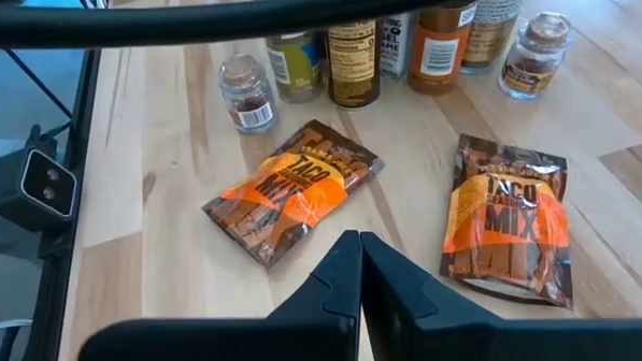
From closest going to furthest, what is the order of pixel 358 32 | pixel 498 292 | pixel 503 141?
pixel 498 292, pixel 358 32, pixel 503 141

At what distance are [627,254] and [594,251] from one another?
0.064ft

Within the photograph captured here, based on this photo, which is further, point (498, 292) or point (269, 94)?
point (269, 94)

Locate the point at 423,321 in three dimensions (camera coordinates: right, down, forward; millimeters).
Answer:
(17, 23, 56)

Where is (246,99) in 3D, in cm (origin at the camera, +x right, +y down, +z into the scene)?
(-6.0, -6.6, 28.4)

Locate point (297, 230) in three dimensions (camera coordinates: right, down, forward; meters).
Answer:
(-0.016, 0.035, 0.243)

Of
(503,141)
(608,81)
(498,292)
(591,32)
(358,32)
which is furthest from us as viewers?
(591,32)

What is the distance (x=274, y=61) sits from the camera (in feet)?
0.980

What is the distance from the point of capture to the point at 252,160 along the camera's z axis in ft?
0.971

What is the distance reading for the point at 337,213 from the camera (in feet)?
0.850

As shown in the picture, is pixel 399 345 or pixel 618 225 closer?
pixel 399 345

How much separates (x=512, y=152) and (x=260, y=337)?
0.283 m

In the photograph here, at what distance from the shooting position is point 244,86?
0.277 metres

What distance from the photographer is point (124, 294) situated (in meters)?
0.240

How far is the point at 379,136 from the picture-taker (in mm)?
297

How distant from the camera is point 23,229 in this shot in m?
0.275

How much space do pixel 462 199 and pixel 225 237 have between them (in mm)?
174

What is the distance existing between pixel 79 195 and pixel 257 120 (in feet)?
0.522

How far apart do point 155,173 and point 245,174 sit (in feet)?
0.264

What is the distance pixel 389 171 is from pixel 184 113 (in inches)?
8.08

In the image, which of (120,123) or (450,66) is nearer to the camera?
(450,66)

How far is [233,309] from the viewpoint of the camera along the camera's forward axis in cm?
22.6

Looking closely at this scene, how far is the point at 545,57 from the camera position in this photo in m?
0.273
